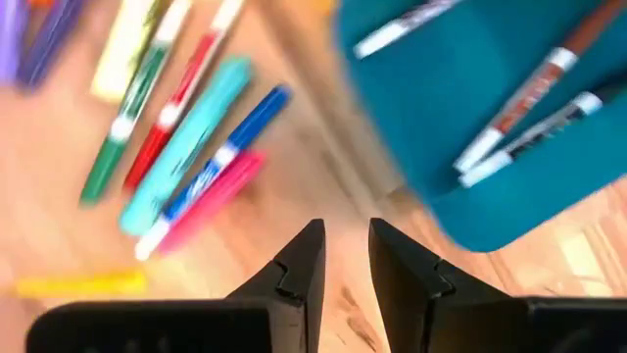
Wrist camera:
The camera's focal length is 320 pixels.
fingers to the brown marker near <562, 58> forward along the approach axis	10 cm
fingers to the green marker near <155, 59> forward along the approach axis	10 cm
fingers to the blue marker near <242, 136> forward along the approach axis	9 cm
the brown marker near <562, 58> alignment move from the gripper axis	13 cm right, 6 cm up
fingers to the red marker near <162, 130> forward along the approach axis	9 cm
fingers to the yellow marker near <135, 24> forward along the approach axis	10 cm
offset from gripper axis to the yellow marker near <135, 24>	11 cm left, 7 cm up
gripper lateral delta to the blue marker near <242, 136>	5 cm left
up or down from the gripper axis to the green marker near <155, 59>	up
